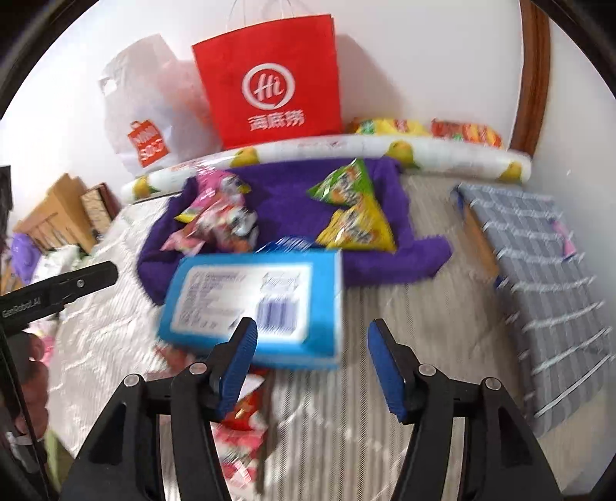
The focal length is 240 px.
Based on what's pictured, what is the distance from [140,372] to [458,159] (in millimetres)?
545

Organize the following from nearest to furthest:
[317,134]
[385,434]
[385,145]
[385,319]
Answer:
[385,434], [385,319], [385,145], [317,134]

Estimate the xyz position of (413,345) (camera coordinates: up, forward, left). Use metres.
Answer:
(-0.077, 0.194, -0.092)

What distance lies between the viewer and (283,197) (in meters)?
0.342

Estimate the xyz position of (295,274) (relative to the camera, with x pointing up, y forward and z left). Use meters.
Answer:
(-0.009, 0.183, 0.014)

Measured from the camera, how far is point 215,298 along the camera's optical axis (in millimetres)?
178

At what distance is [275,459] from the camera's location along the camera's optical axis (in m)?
0.143

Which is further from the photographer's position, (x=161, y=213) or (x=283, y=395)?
(x=161, y=213)

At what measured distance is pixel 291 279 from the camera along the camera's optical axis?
0.181 meters

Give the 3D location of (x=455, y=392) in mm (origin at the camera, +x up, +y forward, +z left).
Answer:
(-45, 62, -49)

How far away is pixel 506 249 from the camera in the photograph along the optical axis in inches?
7.80

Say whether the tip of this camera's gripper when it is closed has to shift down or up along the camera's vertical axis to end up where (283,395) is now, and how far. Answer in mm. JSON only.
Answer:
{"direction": "down", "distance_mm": 77}

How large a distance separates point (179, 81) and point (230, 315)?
430mm

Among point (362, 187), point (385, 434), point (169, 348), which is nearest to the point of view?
point (385, 434)

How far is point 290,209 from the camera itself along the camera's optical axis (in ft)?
1.058

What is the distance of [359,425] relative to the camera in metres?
0.157

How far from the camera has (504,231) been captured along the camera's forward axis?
216mm

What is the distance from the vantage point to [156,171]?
0.377 m

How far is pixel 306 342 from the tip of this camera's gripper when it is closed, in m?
0.028

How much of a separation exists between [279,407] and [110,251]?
0.424 meters

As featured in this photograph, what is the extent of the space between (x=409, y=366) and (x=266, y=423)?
151mm

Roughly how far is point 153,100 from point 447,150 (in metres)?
0.509

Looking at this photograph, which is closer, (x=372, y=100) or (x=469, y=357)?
(x=469, y=357)

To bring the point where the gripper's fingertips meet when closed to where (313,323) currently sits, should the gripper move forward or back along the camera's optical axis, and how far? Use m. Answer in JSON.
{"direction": "forward", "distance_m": 0.029}

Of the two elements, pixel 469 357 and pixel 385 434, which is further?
pixel 469 357

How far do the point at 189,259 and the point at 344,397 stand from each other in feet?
0.620

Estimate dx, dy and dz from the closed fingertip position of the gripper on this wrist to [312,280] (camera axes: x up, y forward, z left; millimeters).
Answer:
(23, 49, 1)
